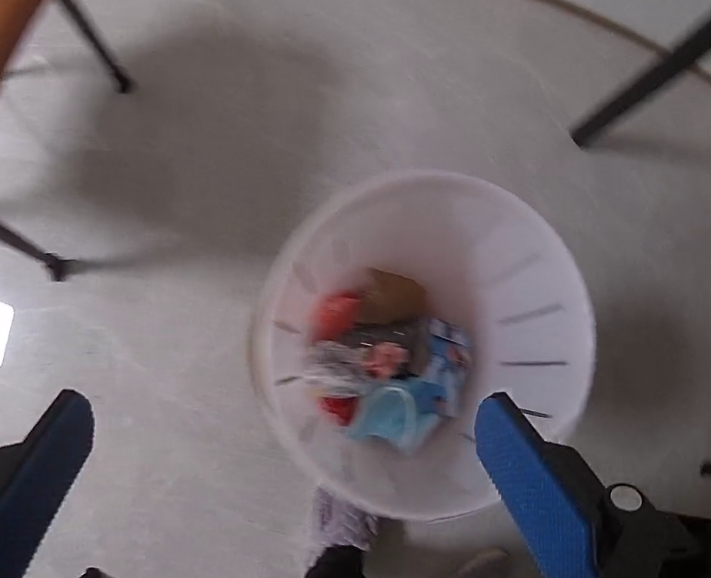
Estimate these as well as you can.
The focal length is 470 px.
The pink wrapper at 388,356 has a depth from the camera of 515 mm.
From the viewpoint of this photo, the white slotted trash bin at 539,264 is 382 mm away.
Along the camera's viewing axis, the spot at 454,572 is 804 mm out.
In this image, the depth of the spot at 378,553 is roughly 793 mm.
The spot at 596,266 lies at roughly 946 mm from the camera.
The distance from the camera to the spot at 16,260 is 786 mm.
